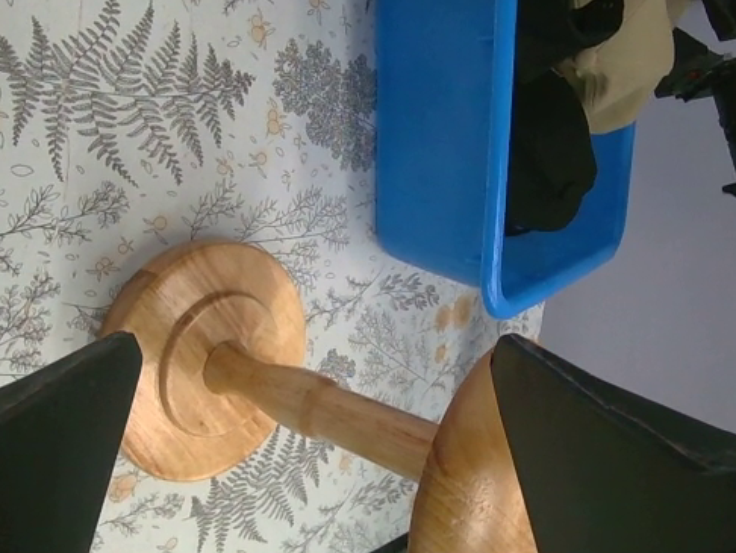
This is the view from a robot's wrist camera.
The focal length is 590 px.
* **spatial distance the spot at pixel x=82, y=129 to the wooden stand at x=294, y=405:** 7.1 inches
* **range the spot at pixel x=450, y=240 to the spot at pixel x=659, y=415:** 13.6 inches
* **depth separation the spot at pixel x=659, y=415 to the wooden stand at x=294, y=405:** 8.3 inches
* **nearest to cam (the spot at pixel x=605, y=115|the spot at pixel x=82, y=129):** the spot at pixel x=82, y=129
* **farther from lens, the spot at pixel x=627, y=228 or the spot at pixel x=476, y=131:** the spot at pixel x=627, y=228
